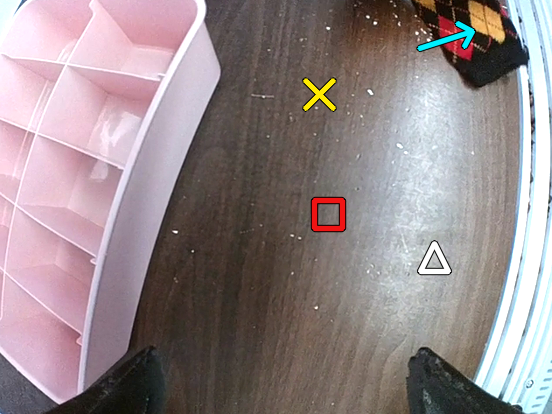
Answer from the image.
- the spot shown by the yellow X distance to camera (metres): 0.226
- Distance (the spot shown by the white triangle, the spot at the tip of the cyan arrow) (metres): 0.209
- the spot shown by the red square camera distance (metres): 0.219
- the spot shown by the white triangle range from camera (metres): 0.210
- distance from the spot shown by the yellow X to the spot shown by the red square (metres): 0.097
